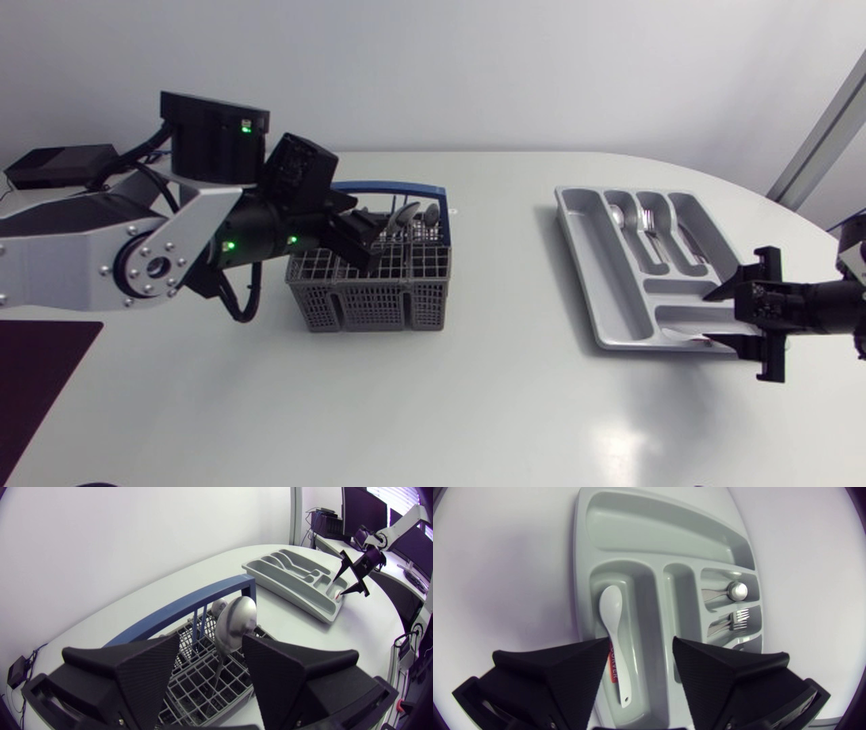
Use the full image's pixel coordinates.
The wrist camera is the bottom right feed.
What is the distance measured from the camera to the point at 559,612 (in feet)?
0.409

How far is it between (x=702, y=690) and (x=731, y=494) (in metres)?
0.763

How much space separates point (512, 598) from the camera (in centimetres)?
10.1

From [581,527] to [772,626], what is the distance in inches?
26.72

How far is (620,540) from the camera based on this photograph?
16.3 centimetres

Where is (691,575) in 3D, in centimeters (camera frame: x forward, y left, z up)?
(16.0, -5.2, 2.7)

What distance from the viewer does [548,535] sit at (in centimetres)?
12.2

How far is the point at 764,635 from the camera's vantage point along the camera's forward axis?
477 mm

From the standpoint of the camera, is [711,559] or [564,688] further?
[711,559]

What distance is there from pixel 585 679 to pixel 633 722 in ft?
0.389

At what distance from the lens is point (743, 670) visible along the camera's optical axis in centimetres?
4.2

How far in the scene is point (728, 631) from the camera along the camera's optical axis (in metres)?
0.262

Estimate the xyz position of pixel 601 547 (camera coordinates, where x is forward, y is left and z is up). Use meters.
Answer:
(0.150, 0.044, 0.056)

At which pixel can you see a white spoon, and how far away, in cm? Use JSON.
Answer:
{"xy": [612, 608], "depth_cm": 14.3}

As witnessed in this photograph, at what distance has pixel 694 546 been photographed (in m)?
0.237

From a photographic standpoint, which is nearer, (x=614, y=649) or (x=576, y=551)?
(x=576, y=551)

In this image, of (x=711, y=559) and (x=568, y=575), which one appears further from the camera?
(x=711, y=559)

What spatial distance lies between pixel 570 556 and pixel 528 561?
45 millimetres
